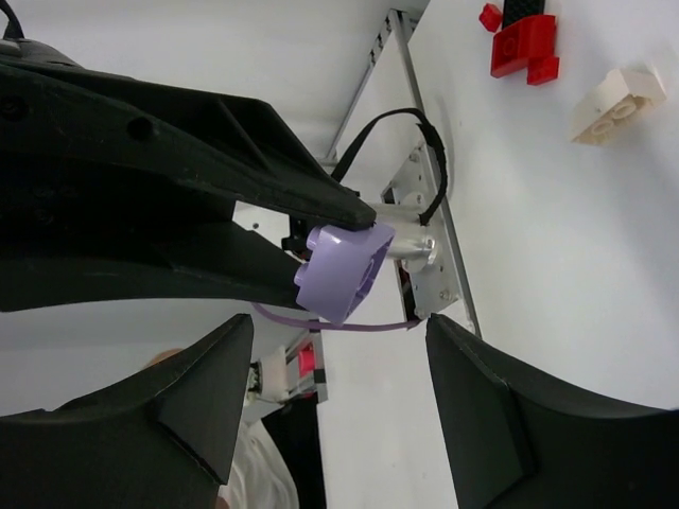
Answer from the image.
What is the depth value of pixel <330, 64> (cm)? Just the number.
69

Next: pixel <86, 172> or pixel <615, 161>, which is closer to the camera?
pixel <86, 172>

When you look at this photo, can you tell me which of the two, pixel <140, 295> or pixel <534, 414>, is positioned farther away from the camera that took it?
pixel <140, 295>

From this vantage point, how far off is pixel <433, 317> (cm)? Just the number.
14

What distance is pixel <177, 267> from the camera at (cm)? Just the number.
15

